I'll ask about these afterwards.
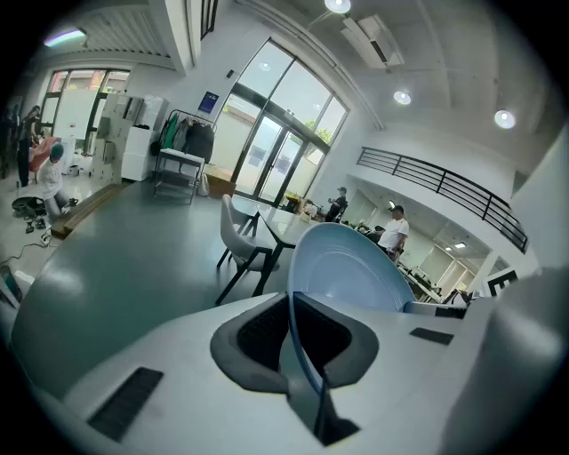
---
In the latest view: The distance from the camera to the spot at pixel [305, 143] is 3.80 m.
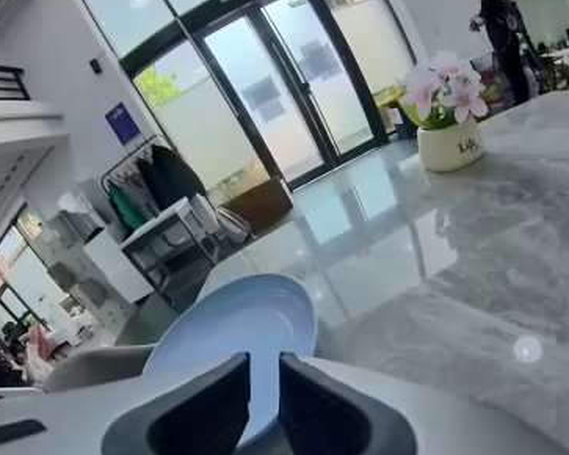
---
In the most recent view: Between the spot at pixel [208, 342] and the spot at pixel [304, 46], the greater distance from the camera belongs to the spot at pixel [304, 46].
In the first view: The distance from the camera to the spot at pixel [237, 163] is 3.20 m.
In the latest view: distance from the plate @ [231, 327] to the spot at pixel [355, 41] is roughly 3.60 m
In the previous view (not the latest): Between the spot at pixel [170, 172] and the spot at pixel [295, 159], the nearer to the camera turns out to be the spot at pixel [170, 172].
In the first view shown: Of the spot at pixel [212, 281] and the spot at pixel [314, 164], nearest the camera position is the spot at pixel [212, 281].
